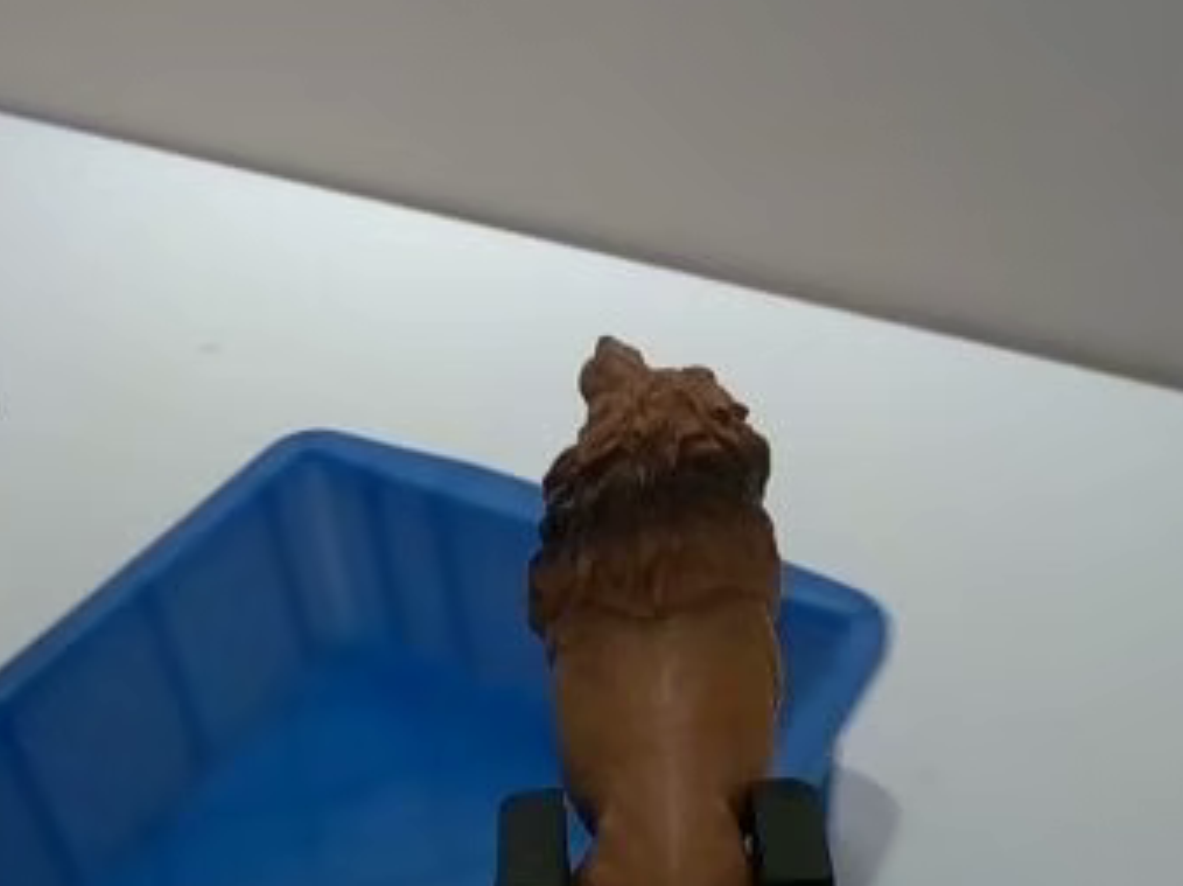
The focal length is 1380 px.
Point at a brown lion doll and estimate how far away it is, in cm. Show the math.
Location: (652, 565)
Edges: (558, 724), (775, 724)
Span in pixels = 775 - 558 = 217 px
Actual span ≈ 2.7 cm
Distance from the camera = focal length * actual span / span in pixels = 1380 * 2.7 / 217 = 17.2 cm
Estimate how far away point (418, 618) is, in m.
0.393
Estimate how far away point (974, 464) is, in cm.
47.1
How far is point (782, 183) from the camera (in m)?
0.544
